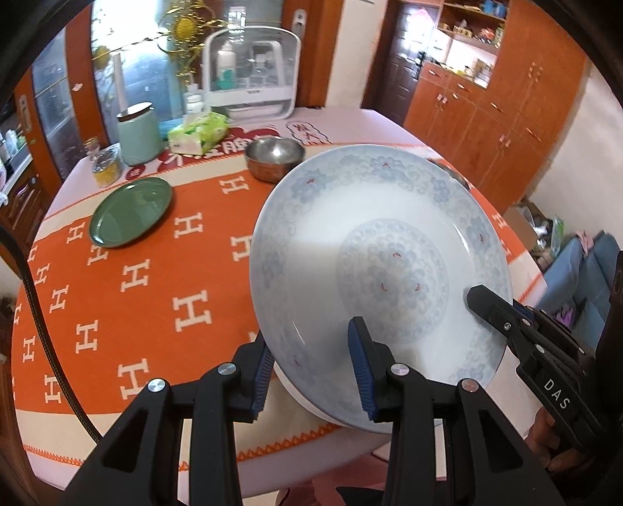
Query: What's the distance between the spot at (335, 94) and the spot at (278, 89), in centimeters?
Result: approximately 30.6 cm
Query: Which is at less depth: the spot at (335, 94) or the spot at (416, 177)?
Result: the spot at (416, 177)
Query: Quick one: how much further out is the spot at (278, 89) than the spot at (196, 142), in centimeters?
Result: approximately 8.4 cm
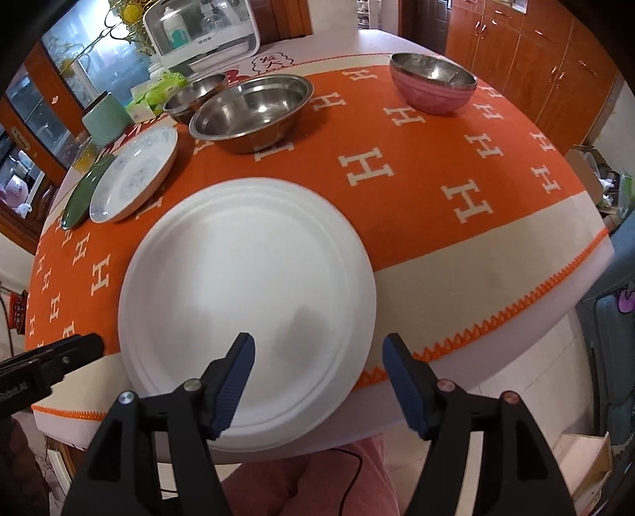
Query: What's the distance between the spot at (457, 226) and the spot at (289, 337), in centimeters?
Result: approximately 16.6 cm
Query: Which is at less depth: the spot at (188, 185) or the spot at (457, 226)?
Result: the spot at (457, 226)
